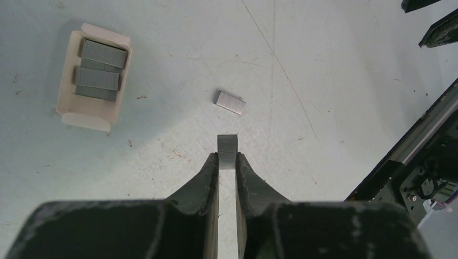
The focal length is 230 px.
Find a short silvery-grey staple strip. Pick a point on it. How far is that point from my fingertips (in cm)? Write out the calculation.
Where the fingertips would meet: at (227, 157), depth: about 14.9 cm
Short silvery-grey staple strip: at (99, 52), depth: about 15.8 cm
Forward = object depth - fingertip depth = 15.8 - 14.9 = 0.9 cm
Right of the fingertips: about -8.8 cm
Down from the fingertips: about -7.1 cm
Total distance = sqrt(forward^2 + right^2 + down^2) = sqrt(0.9^2 + (-8.8)^2 + (-7.1)^2) = 11.3 cm
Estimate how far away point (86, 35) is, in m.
0.152
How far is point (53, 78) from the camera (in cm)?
15.6
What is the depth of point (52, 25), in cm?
15.1
